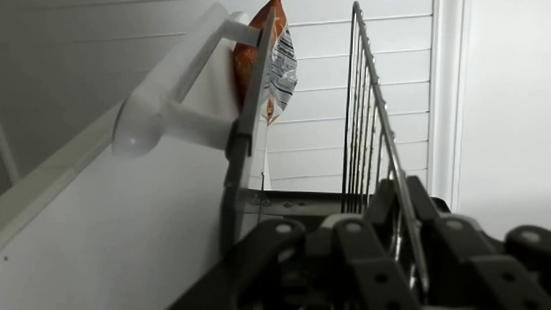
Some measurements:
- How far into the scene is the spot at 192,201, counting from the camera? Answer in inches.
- 11.8in.
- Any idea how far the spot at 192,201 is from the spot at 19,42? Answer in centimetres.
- 108.8cm.
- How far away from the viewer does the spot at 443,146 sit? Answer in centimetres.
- 119.0cm.
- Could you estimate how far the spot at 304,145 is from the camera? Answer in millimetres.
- 1260mm.
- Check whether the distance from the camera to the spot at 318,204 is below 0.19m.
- No.
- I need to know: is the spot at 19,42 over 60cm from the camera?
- Yes.
